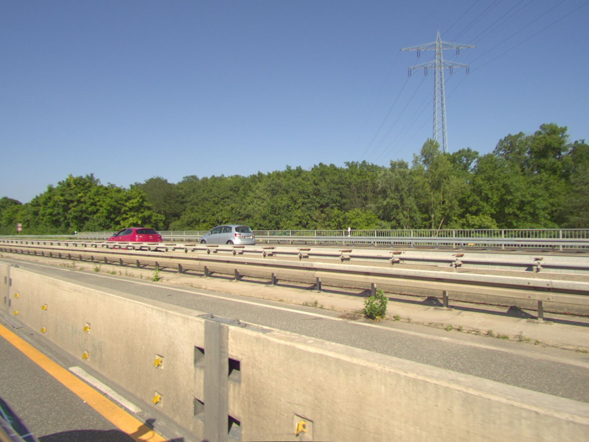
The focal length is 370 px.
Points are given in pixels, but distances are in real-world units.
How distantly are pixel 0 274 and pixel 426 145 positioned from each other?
146ft

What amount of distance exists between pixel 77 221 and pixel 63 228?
17.9 ft

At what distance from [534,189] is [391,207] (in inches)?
630

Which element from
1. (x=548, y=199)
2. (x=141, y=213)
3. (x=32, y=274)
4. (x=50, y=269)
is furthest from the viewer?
(x=141, y=213)

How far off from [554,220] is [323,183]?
30.3 meters

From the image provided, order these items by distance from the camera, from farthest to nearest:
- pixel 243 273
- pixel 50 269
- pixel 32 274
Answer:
pixel 50 269 > pixel 32 274 > pixel 243 273

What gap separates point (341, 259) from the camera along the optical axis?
29.3 ft

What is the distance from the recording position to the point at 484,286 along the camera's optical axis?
217 inches

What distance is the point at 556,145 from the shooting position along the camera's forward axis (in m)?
54.0

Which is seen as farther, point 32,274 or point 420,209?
point 420,209

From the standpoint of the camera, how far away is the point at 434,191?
44.5 m

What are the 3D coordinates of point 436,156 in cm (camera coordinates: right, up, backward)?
(1700, 749, -4427)

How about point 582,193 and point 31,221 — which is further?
point 31,221

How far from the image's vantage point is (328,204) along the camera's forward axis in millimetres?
52413

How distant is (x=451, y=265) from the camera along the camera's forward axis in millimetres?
7714

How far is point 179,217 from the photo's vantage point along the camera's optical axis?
72963 millimetres

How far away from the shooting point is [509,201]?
44.2m

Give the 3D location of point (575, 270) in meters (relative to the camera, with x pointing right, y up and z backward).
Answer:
(4.83, -0.83, -6.39)

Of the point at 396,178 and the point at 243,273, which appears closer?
the point at 243,273

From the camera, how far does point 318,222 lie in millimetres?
48495

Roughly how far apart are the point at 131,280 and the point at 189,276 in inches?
71.9

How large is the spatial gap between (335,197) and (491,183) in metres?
19.7

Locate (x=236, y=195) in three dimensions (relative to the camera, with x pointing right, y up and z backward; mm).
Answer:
(-10747, 4526, -67388)
